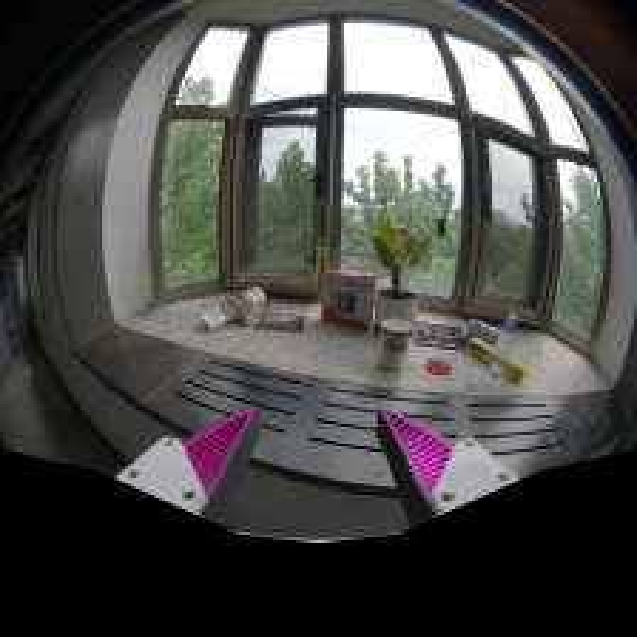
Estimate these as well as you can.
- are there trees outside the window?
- yes, there are green trees outside the window.
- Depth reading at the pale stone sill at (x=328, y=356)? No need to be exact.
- 77 centimetres
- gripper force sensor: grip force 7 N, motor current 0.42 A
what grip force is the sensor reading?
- the grip force reads 7 N.
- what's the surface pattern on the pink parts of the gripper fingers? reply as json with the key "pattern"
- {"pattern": "ridged stripes"}
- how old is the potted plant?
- can't tell from a photo
